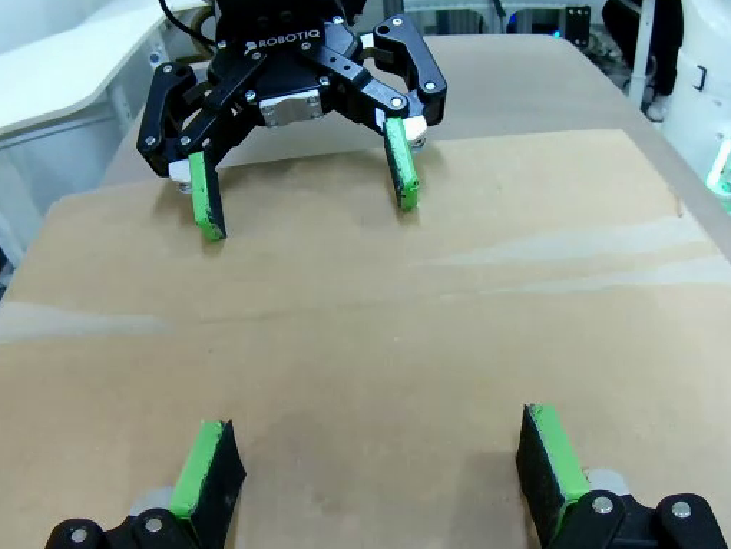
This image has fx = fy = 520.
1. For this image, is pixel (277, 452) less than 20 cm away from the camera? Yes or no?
yes
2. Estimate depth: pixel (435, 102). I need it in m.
about 0.240 m
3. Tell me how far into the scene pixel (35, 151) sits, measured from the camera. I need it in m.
about 1.028 m
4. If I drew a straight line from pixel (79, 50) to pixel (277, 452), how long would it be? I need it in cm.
about 113.0 cm
